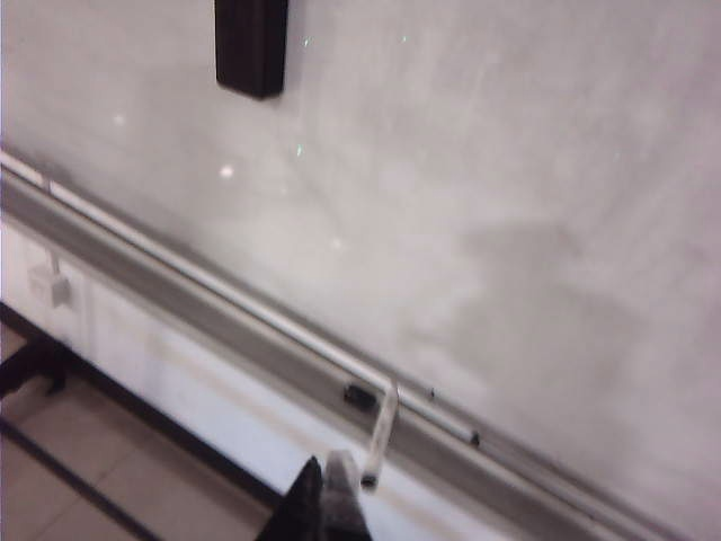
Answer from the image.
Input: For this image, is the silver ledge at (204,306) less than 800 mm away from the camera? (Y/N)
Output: Y.
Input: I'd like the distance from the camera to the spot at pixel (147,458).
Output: Roughly 1432 mm.
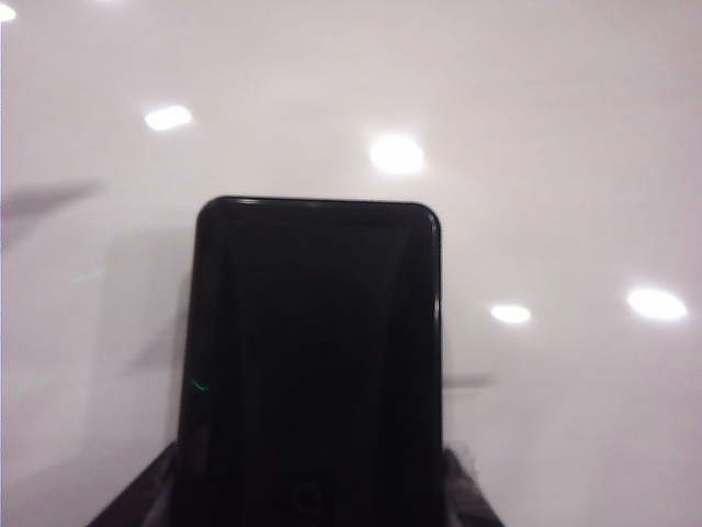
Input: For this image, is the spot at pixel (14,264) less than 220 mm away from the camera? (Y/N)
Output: Y.
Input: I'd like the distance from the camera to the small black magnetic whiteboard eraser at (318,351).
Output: Roughly 98 mm.
